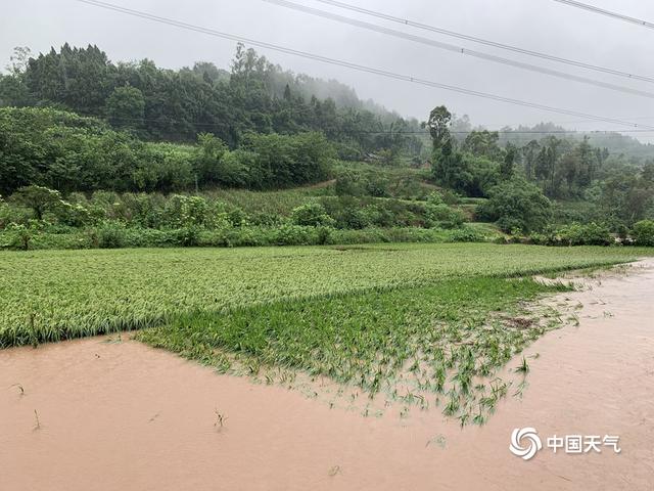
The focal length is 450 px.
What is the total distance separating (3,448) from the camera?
127 inches

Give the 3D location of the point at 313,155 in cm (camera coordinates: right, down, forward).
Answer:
(-131, -848, 4266)

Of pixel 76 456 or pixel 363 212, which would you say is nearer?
pixel 76 456

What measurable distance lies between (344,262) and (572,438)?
10102mm

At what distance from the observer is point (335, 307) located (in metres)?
7.24

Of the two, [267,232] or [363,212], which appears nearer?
[267,232]

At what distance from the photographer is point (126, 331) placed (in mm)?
6035

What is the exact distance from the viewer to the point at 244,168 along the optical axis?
36125mm

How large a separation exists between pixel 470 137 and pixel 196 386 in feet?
233

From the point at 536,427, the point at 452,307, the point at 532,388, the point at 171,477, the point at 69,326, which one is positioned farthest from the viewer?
the point at 452,307

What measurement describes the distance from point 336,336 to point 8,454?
355 centimetres

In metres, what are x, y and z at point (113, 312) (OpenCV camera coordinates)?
(-2.98, 0.94, 6.30)

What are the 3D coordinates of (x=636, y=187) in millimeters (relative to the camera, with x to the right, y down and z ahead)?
(28991, -5415, 42188)

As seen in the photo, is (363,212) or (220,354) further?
(363,212)

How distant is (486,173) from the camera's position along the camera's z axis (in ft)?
162

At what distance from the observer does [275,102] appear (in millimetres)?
64562

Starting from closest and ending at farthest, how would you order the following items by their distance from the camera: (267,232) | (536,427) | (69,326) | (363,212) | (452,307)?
(536,427) → (69,326) → (452,307) → (267,232) → (363,212)

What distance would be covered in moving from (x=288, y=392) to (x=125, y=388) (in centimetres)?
158

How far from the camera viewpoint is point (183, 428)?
355cm

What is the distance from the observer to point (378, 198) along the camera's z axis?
113 feet

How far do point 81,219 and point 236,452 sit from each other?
18.2 metres

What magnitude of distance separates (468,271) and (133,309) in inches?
332

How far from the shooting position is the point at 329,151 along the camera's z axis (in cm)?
4409
